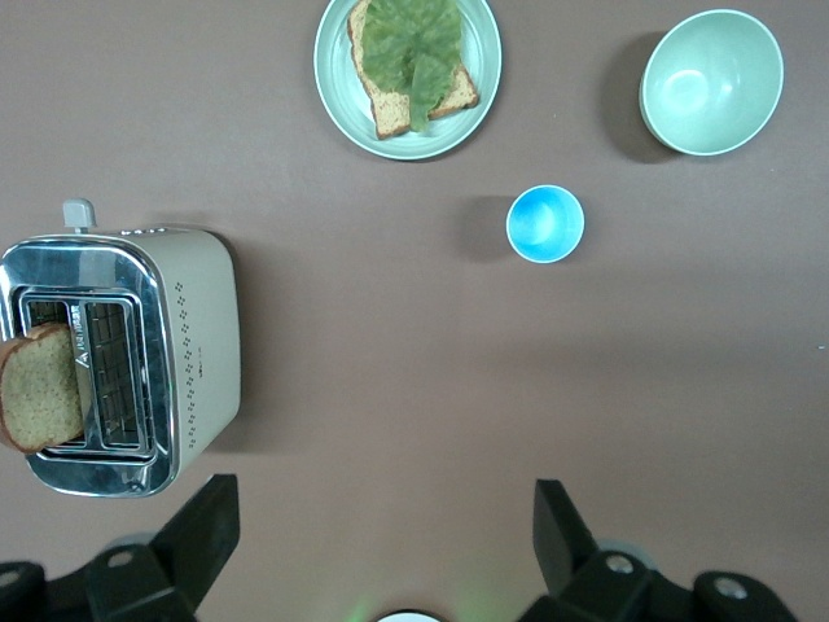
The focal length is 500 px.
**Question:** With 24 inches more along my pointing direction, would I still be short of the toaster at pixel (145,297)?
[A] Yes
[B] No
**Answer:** B

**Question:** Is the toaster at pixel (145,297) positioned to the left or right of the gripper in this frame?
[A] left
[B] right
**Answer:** A

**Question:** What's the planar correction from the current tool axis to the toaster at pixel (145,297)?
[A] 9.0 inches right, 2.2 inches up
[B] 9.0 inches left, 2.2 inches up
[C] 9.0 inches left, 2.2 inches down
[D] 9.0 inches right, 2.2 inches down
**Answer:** B

